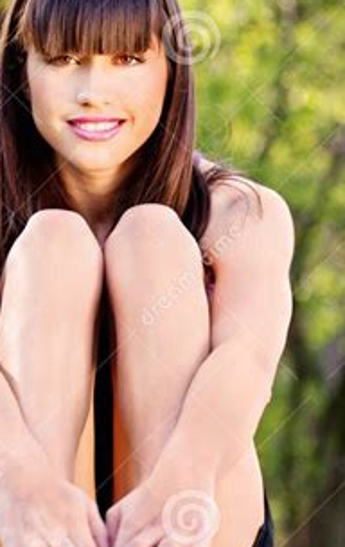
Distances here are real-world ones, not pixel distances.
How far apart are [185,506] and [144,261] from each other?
1.36ft

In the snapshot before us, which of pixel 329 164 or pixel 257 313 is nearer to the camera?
pixel 257 313

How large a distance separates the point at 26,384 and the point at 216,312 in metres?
0.38

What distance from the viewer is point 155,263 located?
3038 mm

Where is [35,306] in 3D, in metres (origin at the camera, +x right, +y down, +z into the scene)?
(-0.23, 0.06, 3.03)

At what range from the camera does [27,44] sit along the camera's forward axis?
11.1 feet

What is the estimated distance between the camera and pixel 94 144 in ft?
10.9

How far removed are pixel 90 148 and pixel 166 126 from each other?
0.18 m

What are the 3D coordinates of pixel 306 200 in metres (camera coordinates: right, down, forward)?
(0.77, -0.42, 10.53)

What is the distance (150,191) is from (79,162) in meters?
0.15

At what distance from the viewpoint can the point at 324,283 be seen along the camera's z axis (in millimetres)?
11132

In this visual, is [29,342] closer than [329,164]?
Yes

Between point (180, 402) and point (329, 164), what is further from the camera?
point (329, 164)

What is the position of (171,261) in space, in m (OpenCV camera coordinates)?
(0.00, -0.02, 3.04)

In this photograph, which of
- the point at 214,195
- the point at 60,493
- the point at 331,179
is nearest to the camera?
the point at 60,493

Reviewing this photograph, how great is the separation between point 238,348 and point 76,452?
0.32 metres

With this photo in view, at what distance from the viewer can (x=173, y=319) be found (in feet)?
9.96

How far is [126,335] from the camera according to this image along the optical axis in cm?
305

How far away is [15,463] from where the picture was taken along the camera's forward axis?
289 centimetres

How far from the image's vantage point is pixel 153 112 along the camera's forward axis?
336 cm

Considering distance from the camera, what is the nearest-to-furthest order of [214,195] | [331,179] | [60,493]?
[60,493] → [214,195] → [331,179]

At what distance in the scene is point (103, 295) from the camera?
3192 mm

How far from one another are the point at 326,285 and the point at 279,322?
313 inches
